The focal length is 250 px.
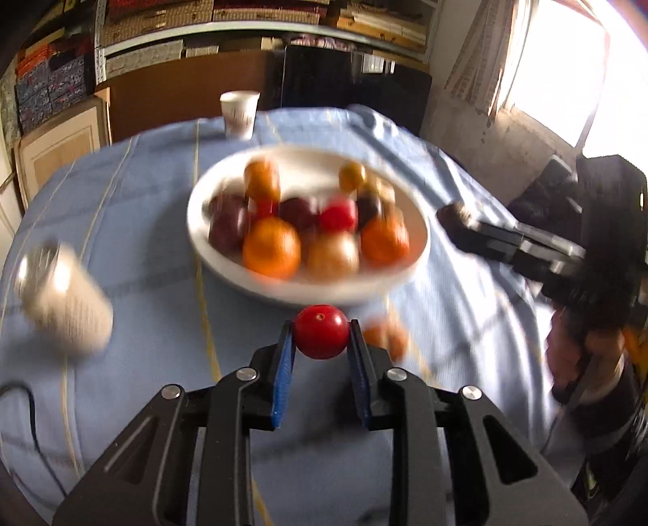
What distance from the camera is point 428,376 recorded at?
18.0 cm

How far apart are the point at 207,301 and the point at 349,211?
0.14 meters

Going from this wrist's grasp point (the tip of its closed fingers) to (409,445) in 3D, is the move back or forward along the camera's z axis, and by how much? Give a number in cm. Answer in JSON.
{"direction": "back", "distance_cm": 8.2}

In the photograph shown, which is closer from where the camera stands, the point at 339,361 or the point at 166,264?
the point at 339,361

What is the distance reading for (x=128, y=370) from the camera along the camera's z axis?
0.14m

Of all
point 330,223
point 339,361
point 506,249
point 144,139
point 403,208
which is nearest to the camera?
point 506,249

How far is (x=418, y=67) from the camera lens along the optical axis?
113.1 centimetres

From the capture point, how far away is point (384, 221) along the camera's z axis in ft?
0.73

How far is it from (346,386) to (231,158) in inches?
11.10

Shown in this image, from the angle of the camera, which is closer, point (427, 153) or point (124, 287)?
point (124, 287)

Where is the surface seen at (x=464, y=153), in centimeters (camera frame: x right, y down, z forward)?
(91.7, -72.5, 128.2)

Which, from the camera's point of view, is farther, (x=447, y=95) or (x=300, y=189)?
(x=447, y=95)

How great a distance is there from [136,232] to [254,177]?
15.2 cm

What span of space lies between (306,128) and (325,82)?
0.86 m

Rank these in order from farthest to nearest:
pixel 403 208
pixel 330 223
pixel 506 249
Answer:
pixel 403 208, pixel 330 223, pixel 506 249

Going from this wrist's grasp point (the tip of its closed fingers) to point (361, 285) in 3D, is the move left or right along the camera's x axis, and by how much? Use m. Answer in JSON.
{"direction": "right", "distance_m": 0.033}

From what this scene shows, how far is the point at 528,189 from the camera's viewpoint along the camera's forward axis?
0.91 metres

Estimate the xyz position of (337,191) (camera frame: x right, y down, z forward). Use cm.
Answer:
(2.2, -9.9, 31.5)

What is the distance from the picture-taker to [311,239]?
21.1cm

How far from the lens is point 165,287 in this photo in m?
0.19

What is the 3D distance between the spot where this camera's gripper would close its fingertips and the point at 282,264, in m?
0.07

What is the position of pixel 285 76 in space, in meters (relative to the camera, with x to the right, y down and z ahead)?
(-0.165, -0.897, 0.916)

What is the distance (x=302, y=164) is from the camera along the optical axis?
328 millimetres

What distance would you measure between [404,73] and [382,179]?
134.5cm

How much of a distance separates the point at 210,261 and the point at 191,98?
116.6cm

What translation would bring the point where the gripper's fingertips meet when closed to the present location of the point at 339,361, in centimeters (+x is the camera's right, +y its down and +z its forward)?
(1.5, 3.8, 4.9)

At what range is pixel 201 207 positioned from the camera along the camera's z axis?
0.22 meters
